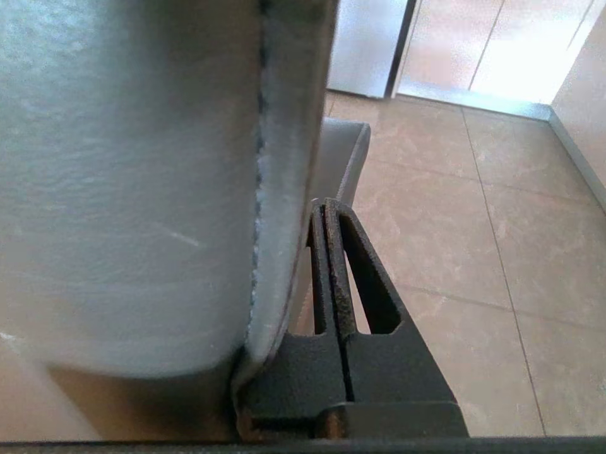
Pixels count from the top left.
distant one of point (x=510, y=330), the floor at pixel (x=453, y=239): the floor at pixel (x=453, y=239)
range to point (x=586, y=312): 98.5 centimetres
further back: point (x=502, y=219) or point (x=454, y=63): point (x=454, y=63)
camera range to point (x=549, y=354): 89.2 centimetres
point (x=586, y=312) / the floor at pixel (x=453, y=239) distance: 34.7 centimetres
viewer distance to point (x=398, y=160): 137.5 centimetres
